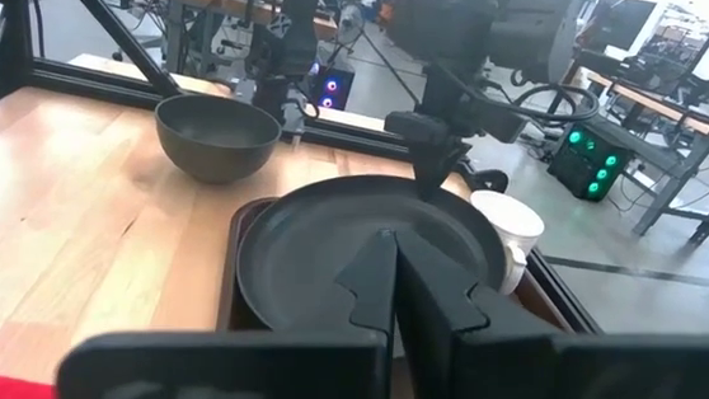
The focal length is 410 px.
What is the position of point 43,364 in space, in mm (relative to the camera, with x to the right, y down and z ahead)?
(-212, 112, 280)

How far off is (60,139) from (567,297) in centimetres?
65.1

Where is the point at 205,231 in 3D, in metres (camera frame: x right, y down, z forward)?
(-0.159, 0.034, 0.438)

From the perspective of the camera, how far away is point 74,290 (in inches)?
13.17

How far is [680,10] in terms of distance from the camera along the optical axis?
3846mm

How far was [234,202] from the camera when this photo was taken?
1.641ft

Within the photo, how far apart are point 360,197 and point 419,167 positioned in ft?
0.255

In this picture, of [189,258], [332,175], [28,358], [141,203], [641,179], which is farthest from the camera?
[641,179]

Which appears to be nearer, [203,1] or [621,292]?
[203,1]

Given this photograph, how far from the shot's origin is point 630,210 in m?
3.677

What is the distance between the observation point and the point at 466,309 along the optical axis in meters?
0.066

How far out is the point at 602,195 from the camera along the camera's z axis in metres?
3.644

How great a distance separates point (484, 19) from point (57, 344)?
1.472 ft

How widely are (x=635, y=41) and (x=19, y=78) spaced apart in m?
4.736

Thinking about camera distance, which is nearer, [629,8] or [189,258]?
[189,258]

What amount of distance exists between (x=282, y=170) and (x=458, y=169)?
0.352m

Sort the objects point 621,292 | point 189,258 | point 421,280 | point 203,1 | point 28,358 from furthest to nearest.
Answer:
point 621,292
point 203,1
point 189,258
point 28,358
point 421,280

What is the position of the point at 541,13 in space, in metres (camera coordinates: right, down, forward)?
(0.171, -0.170, 0.367)

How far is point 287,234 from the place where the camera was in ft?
1.451

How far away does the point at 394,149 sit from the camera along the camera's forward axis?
0.747 m

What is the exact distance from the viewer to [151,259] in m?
0.385

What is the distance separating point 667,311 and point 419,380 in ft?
10.391

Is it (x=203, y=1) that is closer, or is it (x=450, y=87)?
(x=450, y=87)
